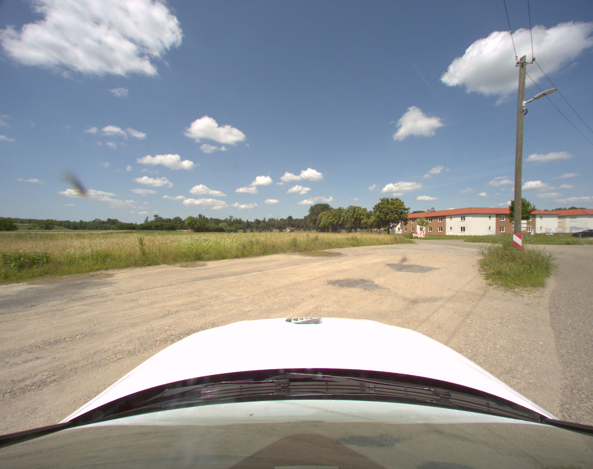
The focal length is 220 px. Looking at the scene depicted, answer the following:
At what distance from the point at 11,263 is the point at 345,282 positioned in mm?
12100

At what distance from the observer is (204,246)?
529 inches

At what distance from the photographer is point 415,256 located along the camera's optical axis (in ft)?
42.8

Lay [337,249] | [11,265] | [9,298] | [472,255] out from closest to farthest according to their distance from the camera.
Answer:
1. [9,298]
2. [11,265]
3. [472,255]
4. [337,249]

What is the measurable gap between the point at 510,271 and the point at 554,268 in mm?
3143

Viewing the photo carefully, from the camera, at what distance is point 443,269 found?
8.57 m

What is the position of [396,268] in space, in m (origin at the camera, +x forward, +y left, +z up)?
(8.92, -3.84, -1.40)

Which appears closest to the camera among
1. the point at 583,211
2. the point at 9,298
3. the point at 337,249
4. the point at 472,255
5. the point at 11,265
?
the point at 9,298

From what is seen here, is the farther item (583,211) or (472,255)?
(583,211)

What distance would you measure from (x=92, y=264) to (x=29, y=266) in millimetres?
1731

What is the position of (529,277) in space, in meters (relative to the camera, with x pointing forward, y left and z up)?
(6.48, -6.70, -1.28)

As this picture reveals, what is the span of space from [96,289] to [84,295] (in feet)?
2.02

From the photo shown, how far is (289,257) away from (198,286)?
25.3 ft

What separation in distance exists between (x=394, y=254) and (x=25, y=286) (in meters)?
16.7

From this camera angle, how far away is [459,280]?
664cm

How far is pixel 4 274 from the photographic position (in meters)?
7.72

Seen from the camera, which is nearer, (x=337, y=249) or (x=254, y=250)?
(x=254, y=250)

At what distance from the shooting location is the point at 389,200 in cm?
5385

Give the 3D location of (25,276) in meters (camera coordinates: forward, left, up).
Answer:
(7.88, 9.76, -1.53)

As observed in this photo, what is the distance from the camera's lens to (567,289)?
5.46 m

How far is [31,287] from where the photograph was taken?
263 inches

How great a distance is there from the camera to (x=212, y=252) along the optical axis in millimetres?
12966

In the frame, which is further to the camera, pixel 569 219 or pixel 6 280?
pixel 569 219
